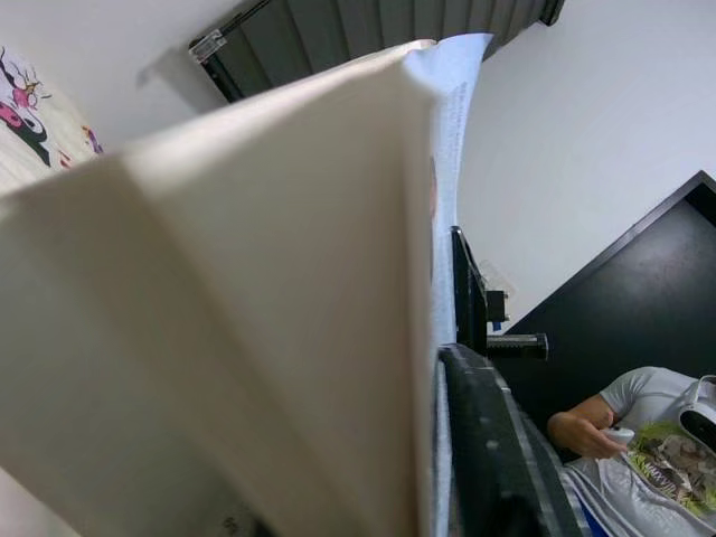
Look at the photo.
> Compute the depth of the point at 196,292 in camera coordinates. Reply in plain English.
Estimated at 11.2 cm.
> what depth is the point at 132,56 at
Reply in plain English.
It's about 91.6 cm away.
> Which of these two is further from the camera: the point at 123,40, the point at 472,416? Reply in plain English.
It would be the point at 123,40.
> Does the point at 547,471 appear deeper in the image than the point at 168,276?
No.
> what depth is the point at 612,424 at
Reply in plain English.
Roughly 111.6 cm.
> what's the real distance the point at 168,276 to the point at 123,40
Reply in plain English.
Just about 98.0 cm.
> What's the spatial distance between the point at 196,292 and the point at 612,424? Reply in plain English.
roughly 125.6 cm
